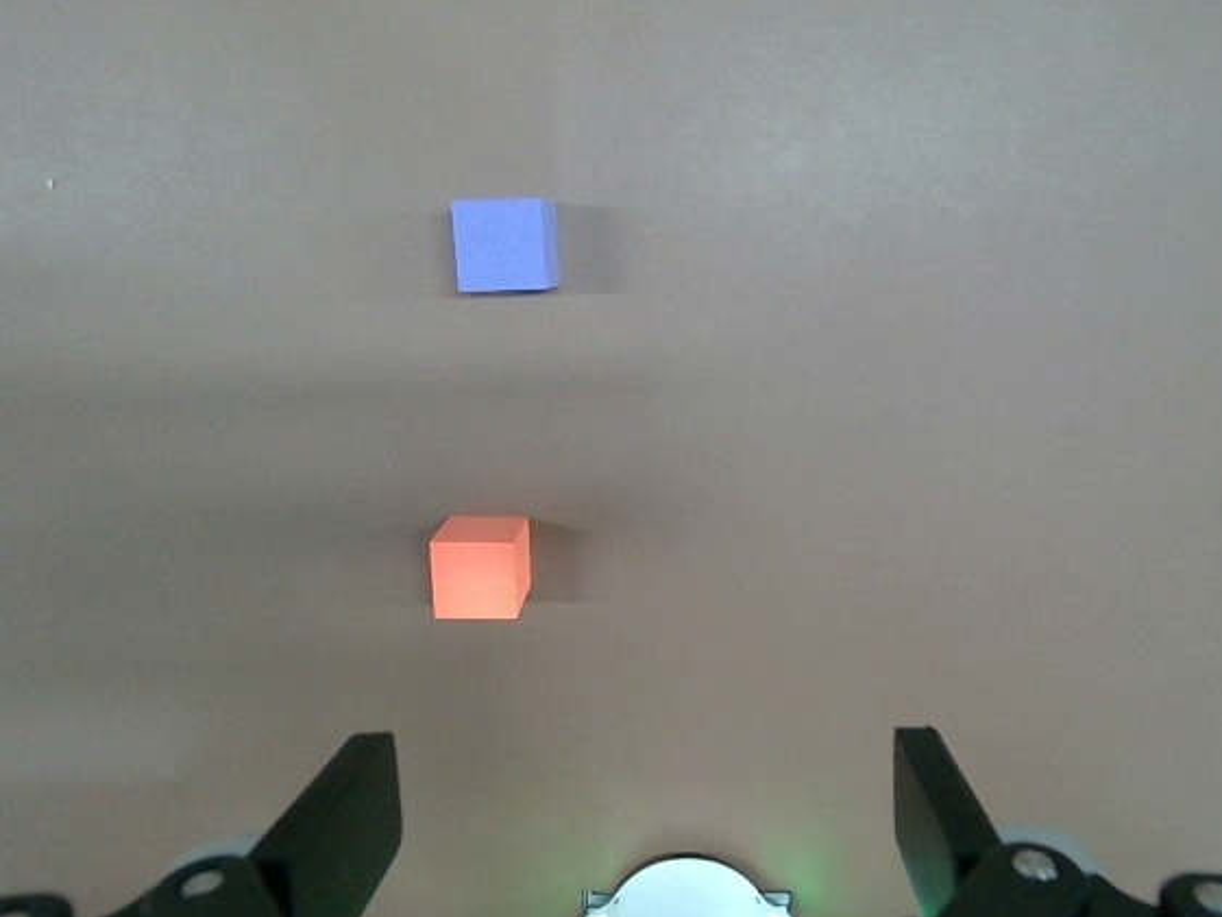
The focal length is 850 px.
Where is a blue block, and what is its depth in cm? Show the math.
Pixel: (506, 236)
Opposite edges: (504, 200), (507, 291)
Apparent size = √((507 − 504)² + (291 − 200)²) = 91 px
Physical size ≈ 6.0 cm
Distance = focal length × physical size ÷ apparent size = 850 × 6.0 ÷ 91 = 56.0 cm
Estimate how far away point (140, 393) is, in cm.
64.9
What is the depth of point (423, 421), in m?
0.653
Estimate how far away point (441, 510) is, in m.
0.670
